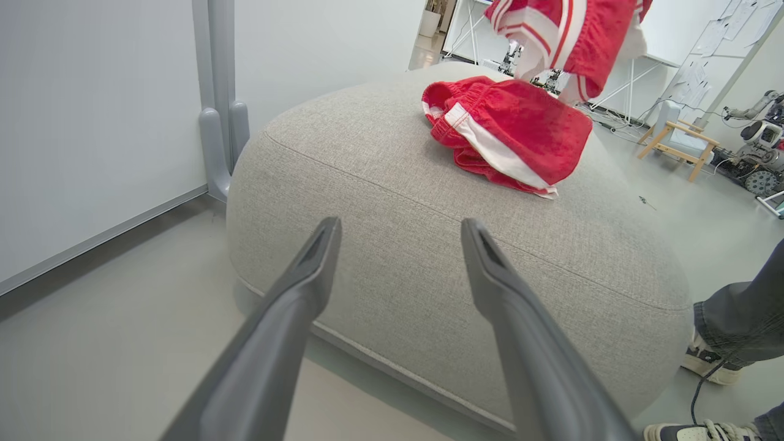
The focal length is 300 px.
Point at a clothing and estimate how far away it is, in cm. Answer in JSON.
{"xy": [516, 133], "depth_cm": 30.3}
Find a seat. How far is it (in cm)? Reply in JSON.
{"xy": [682, 141], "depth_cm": 209.4}
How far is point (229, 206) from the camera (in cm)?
38.1
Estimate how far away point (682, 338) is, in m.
0.274
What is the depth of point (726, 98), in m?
1.996
